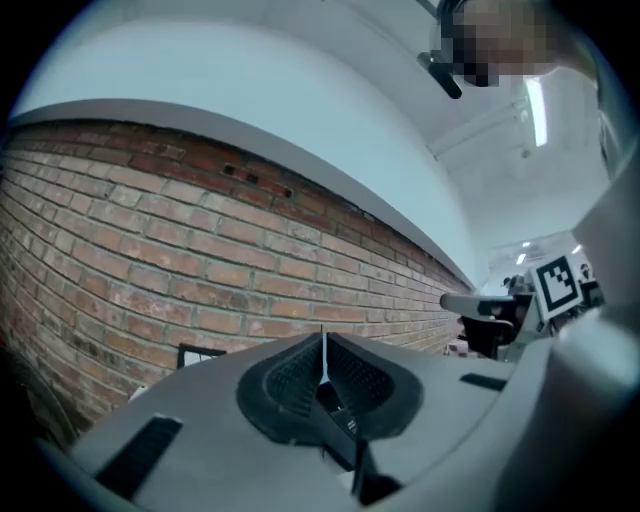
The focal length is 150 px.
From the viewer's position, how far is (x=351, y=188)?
0.469 meters

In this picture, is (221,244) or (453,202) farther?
(453,202)

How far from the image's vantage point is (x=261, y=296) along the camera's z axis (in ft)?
1.203

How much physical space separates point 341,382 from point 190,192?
0.495 metres

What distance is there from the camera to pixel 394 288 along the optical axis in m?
0.659

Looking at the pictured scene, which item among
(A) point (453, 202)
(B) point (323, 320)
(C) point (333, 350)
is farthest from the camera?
(A) point (453, 202)

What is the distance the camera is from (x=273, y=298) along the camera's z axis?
0.382m

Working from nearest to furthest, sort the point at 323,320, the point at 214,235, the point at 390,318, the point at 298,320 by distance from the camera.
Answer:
the point at 214,235 < the point at 298,320 < the point at 323,320 < the point at 390,318

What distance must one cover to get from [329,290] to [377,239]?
0.338 metres

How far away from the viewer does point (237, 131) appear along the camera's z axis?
0.293m

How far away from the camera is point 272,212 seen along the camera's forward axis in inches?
16.61

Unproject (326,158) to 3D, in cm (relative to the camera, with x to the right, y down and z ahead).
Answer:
(1.4, -27.7, 38.2)

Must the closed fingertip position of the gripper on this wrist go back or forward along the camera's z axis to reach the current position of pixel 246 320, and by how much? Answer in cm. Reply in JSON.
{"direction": "forward", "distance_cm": 22.6}

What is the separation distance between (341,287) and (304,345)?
16.77 inches

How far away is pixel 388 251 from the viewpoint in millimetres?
676

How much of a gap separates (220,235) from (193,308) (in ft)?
0.619

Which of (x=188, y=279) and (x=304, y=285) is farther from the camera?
(x=304, y=285)

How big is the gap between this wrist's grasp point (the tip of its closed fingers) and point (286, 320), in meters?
0.321

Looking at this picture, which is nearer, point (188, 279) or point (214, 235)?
point (188, 279)

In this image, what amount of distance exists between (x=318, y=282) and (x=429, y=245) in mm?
695

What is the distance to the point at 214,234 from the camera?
1.083 feet

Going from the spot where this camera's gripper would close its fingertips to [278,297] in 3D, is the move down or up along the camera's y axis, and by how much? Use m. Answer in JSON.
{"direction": "down", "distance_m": 0.058}

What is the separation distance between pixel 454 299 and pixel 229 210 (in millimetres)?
513

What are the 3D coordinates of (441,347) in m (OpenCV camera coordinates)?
(0.982, 0.750, 0.926)

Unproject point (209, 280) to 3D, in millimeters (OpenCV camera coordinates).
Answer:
(-266, 58, 307)

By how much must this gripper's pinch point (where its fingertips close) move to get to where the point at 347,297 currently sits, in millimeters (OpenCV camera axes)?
(82, 90, 398)

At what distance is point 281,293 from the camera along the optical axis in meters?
0.396
